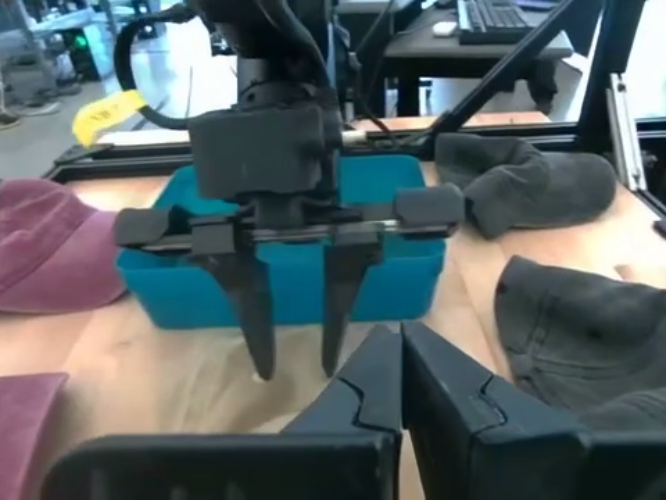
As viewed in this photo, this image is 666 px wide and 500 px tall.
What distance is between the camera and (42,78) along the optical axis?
3823mm

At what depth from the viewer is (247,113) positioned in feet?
0.573

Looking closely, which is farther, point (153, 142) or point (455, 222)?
point (153, 142)

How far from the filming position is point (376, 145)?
2.029 ft

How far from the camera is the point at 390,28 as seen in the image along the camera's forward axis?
902mm

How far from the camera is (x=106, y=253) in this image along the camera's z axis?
41.2 cm

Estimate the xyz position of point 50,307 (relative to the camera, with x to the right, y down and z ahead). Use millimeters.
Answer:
(-245, 50, 399)

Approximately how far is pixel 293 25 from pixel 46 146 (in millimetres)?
3492

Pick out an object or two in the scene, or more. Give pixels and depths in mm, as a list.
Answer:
- blue bin [171,286]: 338 mm

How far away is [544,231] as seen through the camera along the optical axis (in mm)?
454

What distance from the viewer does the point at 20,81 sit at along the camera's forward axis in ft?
12.426

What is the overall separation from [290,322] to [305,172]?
0.209m

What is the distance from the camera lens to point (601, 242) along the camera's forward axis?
0.432 metres

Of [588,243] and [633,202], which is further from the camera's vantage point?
[633,202]

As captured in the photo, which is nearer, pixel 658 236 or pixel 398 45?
pixel 658 236

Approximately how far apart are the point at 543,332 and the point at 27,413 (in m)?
0.338

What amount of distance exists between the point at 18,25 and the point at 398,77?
427.8 centimetres

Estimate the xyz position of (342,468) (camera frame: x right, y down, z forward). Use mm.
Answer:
(1, 17, 35)
